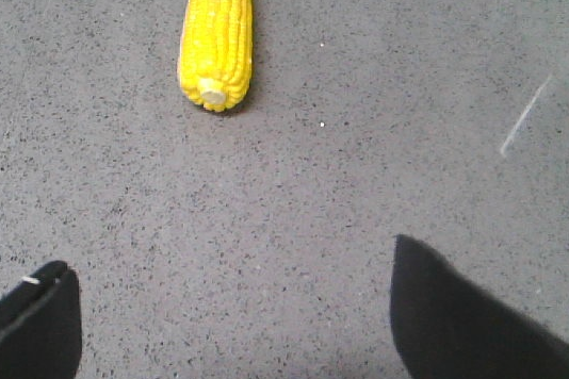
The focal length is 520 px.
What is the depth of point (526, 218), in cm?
33.3
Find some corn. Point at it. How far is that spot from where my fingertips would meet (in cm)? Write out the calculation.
Where the fingertips would meet: at (242, 295), depth: about 11.7 cm
Corn: at (214, 62), depth: about 34.7 cm
Forward = object depth - fingertip depth = 34.7 - 11.7 = 23.0 cm
Right of the fingertips: about -1.2 cm
Down from the fingertips: about -9.1 cm
Total distance = sqrt(forward^2 + right^2 + down^2) = sqrt(23.0^2 + (-1.2)^2 + (-9.1)^2) = 24.8 cm
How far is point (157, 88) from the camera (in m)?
0.391
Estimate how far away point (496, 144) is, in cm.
36.6
